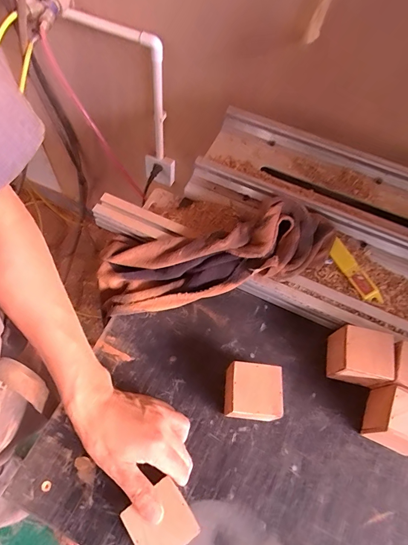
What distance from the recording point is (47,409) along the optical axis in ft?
1.495

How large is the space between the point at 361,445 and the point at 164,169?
2.731ft

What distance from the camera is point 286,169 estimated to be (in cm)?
61.9

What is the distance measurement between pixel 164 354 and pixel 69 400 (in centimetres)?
15.8

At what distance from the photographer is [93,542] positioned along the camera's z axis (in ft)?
1.203

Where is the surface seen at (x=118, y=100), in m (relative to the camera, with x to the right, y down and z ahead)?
(-0.226, -0.450, 0.892)

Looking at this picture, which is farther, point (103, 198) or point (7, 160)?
point (103, 198)

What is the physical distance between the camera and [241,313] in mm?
516

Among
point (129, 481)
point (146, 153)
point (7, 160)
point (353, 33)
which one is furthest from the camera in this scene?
point (146, 153)

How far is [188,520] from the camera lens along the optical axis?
0.337 m

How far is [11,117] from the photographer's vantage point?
10.70 inches

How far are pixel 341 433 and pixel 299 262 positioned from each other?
0.235 m

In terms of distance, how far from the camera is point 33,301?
341 mm

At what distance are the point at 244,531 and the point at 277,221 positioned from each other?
38.7 cm

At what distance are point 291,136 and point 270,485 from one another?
55.5 centimetres

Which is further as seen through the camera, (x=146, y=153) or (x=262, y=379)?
(x=146, y=153)

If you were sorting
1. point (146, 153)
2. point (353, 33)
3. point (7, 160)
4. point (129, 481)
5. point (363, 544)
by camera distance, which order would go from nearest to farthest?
1. point (7, 160)
2. point (129, 481)
3. point (363, 544)
4. point (353, 33)
5. point (146, 153)

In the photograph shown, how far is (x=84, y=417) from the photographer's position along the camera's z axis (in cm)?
33.5

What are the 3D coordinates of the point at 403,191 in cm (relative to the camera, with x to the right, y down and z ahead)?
(34.2, -13.8, 61.0)

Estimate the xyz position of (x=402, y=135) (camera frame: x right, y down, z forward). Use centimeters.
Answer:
(38.4, -26.6, 69.4)

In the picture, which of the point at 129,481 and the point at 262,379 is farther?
the point at 262,379

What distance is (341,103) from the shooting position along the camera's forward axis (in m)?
0.680

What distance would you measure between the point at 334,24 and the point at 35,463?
722 mm
